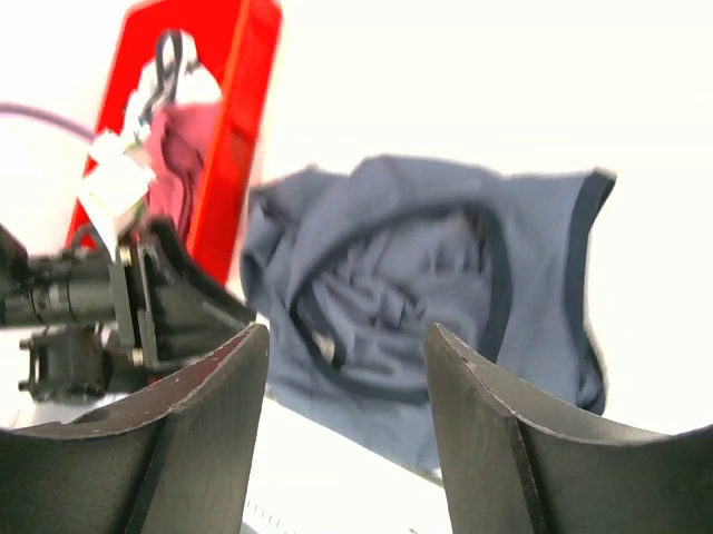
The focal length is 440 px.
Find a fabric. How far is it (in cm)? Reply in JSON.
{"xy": [390, 249], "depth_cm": 39.3}
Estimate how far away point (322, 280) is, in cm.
41.6
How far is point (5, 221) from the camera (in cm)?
68.9
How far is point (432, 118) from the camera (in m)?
0.456
